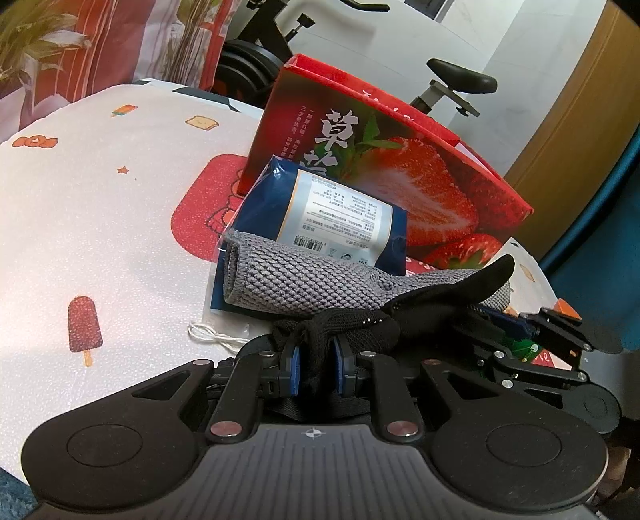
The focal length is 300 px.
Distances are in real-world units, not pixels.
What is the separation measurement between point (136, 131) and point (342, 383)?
1.128 ft

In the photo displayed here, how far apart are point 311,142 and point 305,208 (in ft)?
0.202

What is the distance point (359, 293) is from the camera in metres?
0.189

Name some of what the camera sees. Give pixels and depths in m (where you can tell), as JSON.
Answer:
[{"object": "grey mesh cloth", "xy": [296, 275]}, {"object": "blue packet", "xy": [331, 208], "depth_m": 0.229}, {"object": "white string", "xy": [208, 334]}, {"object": "red strawberry box", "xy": [400, 168], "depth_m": 0.249}, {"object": "black knit glove", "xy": [404, 312], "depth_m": 0.178}]

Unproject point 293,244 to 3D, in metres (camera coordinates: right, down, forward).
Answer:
(-0.016, -0.020, 0.231)

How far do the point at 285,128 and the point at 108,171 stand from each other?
0.545ft

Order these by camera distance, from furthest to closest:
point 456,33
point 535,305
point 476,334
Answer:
point 456,33
point 535,305
point 476,334

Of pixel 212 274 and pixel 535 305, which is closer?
pixel 212 274

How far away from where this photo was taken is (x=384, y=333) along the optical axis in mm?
165

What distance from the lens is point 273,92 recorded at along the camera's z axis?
0.205 metres

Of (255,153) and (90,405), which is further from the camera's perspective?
(255,153)

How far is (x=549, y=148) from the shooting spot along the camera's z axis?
1.852ft

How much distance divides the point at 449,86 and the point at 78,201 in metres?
1.028

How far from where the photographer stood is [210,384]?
0.282ft

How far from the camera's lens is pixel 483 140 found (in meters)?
0.863

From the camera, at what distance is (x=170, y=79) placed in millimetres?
507

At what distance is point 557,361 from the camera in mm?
328

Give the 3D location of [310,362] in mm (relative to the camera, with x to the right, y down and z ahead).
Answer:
(-2, 42, 130)
